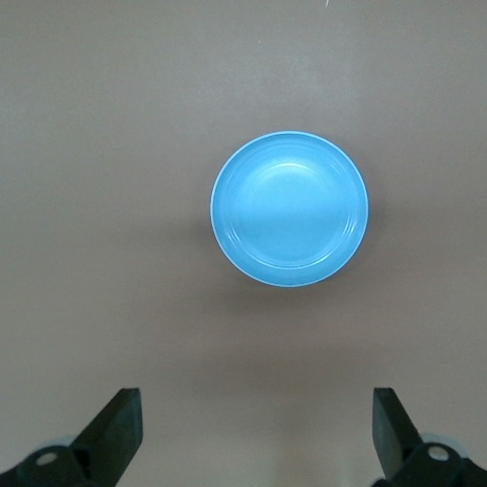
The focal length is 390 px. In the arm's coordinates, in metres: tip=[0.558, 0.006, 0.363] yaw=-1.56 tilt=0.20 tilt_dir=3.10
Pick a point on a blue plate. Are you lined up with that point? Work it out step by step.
Blue plate: at (290, 200)
Spot straight below the gripper: (277, 217)
Error right in the picture ≈ 0.017 m
Error up in the picture ≈ 0.022 m
Picture right, in the arm's axes = (cos(yaw), sin(yaw)) = (cos(-1.56), sin(-1.56)) = (0.011, -1.000)
Picture up, in the arm's axes = (-sin(yaw), cos(yaw)) = (1.000, 0.011)
Move = error right × picture right + error up × picture up = 0.017 × (0.011, -1.000) + 0.022 × (1.000, 0.011) = (0.022, -0.017) m
Goal = tip + move = (0.558, 0.006) + (0.022, -0.017) = (0.580, -0.011) m
Length of the move = √(0.022² + (-0.017)²) = 0.028 m
Lined up (within 0.02 m)? 0.028 ≥ 0.02, so no
